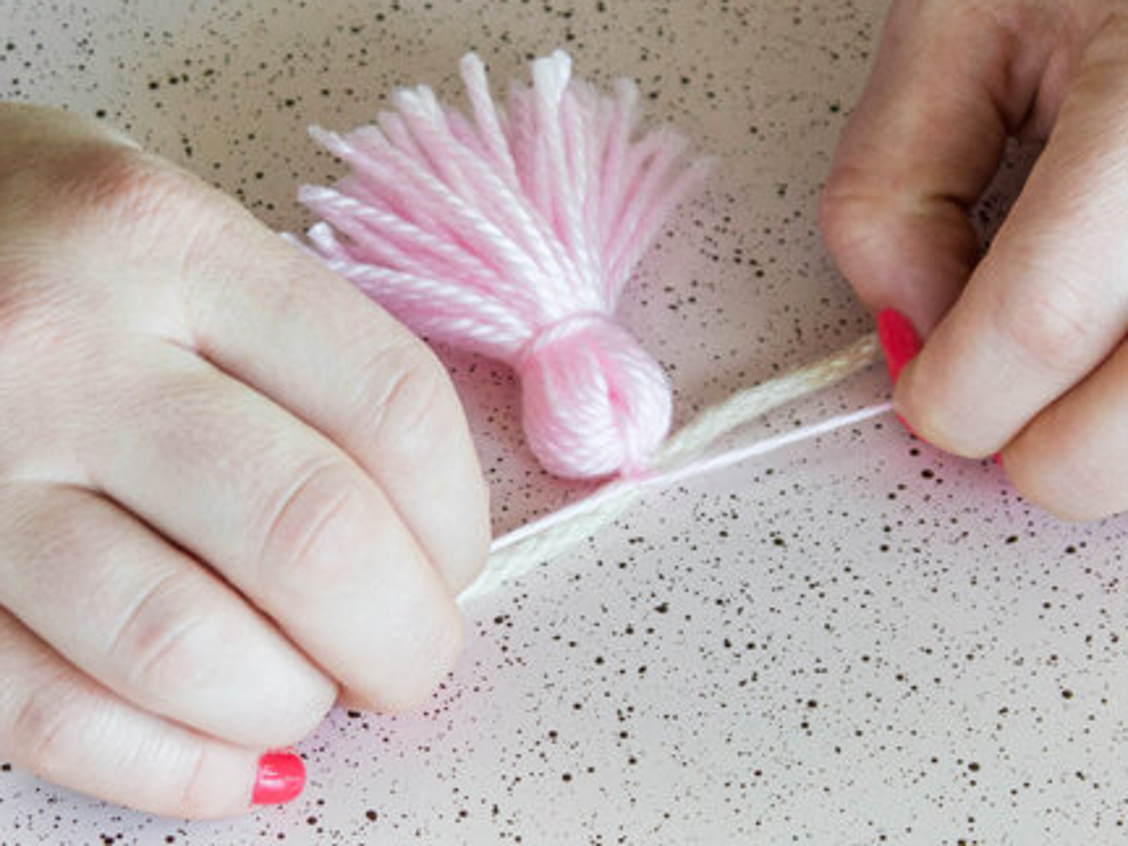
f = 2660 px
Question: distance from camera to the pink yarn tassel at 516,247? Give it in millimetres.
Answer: 301 mm

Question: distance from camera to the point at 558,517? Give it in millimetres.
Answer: 297 mm

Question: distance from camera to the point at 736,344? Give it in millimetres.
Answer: 313 mm

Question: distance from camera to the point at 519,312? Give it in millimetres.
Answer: 301 mm

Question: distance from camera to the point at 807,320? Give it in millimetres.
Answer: 315 mm

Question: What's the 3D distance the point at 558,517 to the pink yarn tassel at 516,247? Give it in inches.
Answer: 1.2 in

